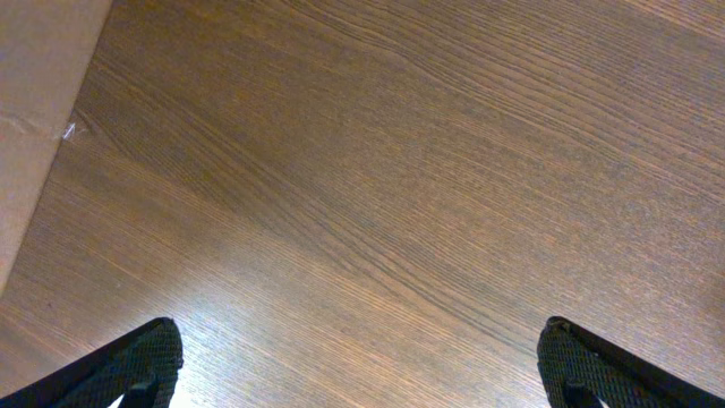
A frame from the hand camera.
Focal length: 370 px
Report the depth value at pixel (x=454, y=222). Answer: 29.6 cm
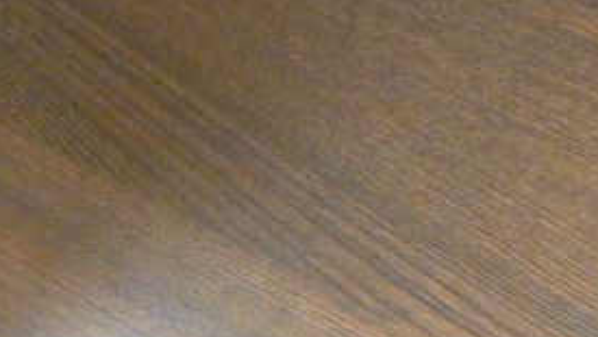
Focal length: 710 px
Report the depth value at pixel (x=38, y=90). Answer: 35.4 cm
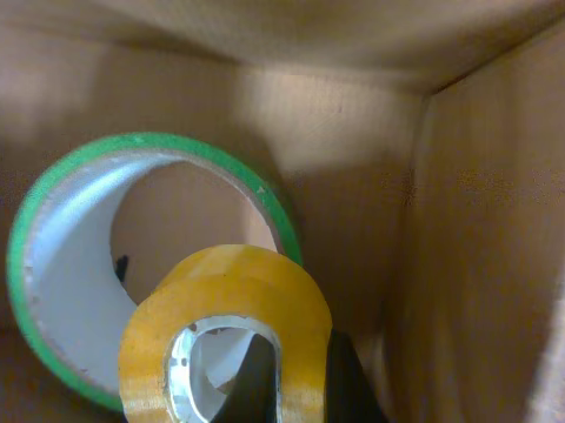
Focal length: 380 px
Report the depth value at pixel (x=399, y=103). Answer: 15.9 cm
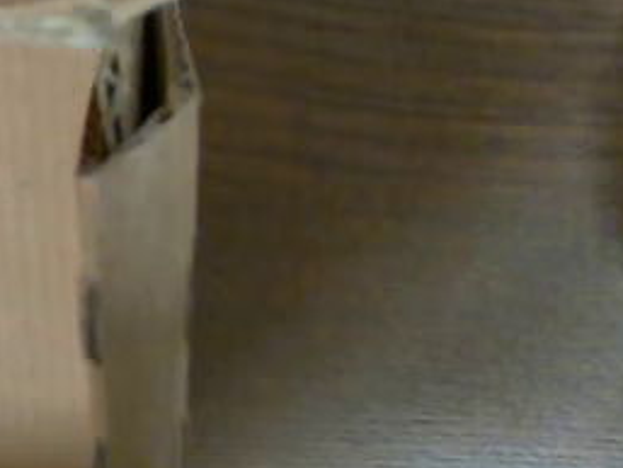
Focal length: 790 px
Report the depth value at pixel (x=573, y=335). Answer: 20.6 cm
